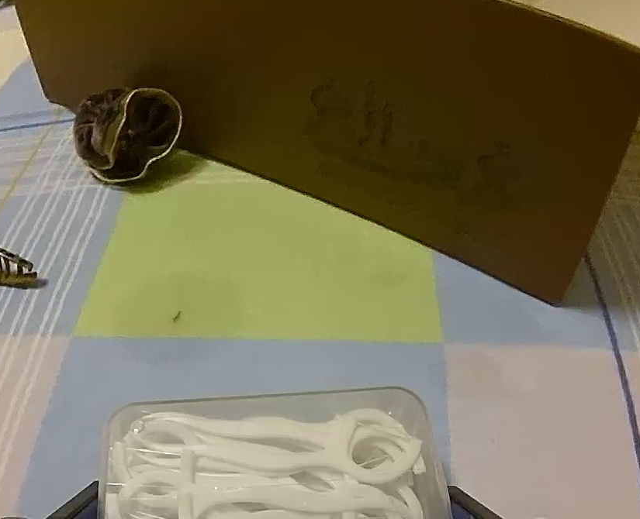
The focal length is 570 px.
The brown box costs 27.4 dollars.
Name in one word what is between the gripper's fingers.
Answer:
Container
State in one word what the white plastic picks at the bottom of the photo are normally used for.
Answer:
Flossing
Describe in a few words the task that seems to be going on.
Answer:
Picking up or moving a clear container
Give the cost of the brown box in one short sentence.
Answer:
The brown box costs 27.4 dollars.
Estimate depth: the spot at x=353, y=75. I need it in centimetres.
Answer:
Around 20.7cm
